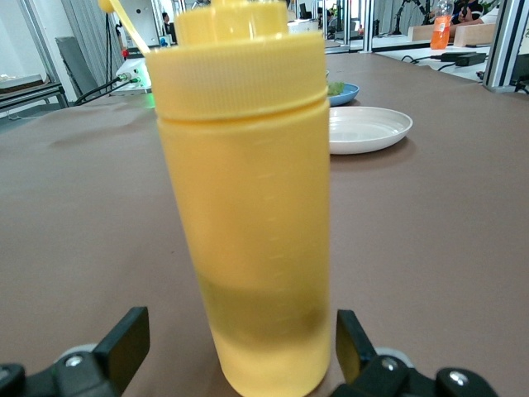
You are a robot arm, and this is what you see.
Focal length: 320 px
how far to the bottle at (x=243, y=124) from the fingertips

10.8 cm in a straight line.

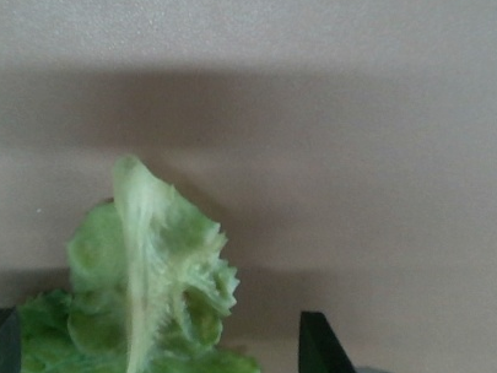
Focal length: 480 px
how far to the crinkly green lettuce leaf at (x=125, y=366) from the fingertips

2.8 cm in a straight line.

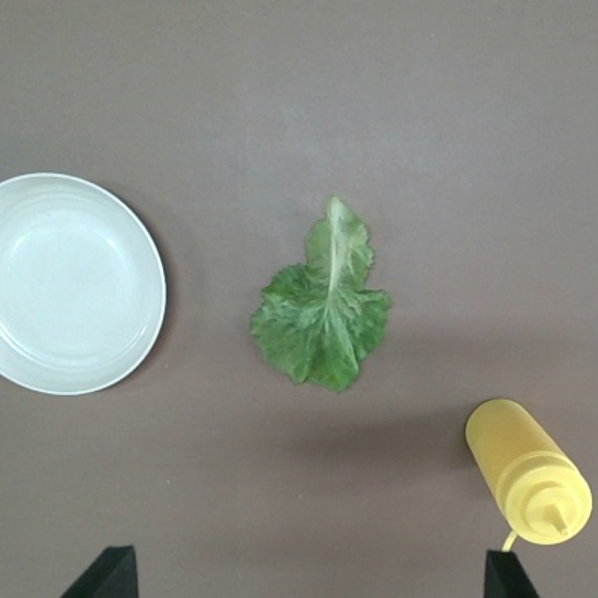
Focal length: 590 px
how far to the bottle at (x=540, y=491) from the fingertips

27.9 cm in a straight line.

